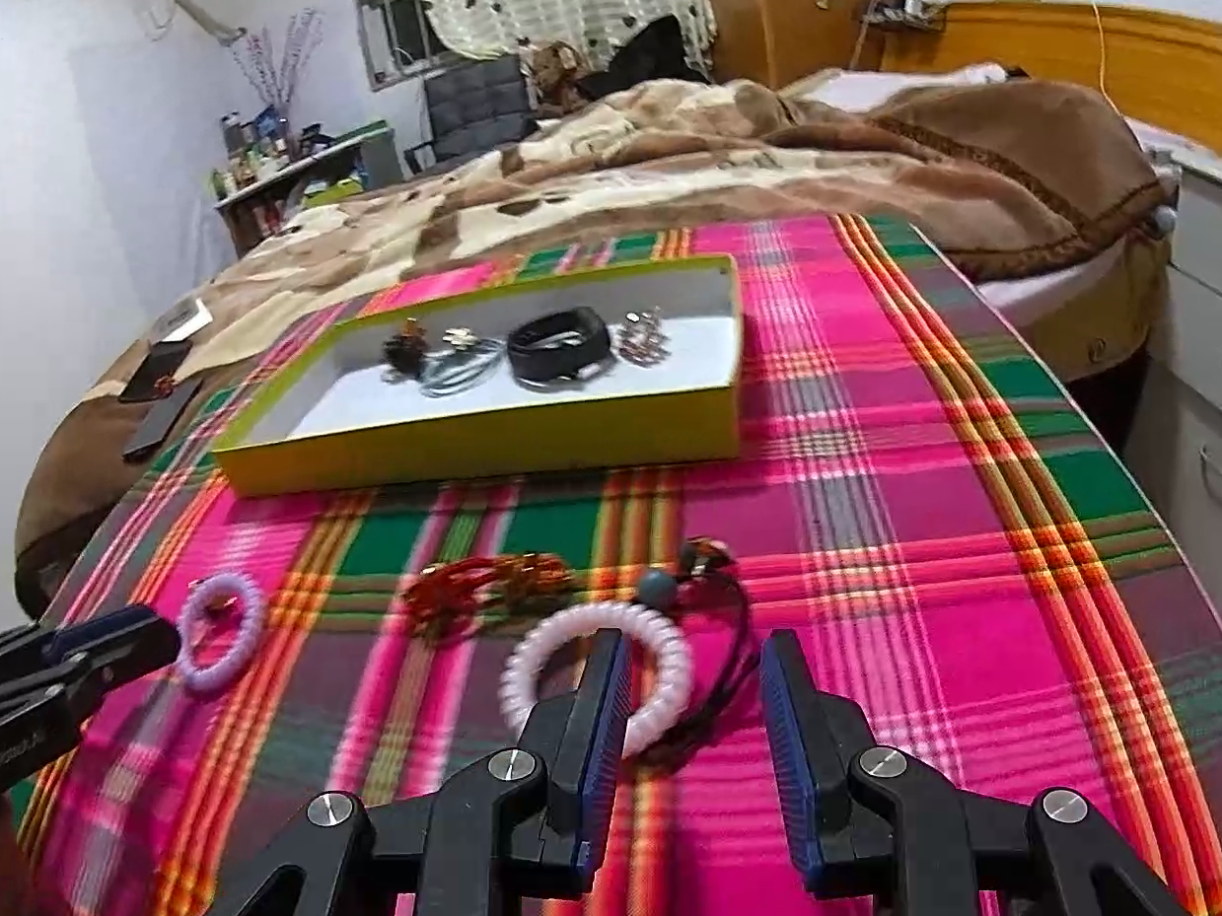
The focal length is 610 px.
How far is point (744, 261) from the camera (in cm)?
40.2
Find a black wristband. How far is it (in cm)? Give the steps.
Pixel: (577, 348)
Edges: (509, 362), (607, 329)
Size in the image = √((607 − 509)² + (362 − 329)²) = 103 px
True size ≈ 5.3 cm
Distance = focal length × true size ÷ size in the image = 610 × 5.3 ÷ 103 = 31.4 cm
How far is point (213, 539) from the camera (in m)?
0.25
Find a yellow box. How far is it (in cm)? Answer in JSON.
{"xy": [506, 437], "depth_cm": 23.4}
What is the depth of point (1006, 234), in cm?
60.7
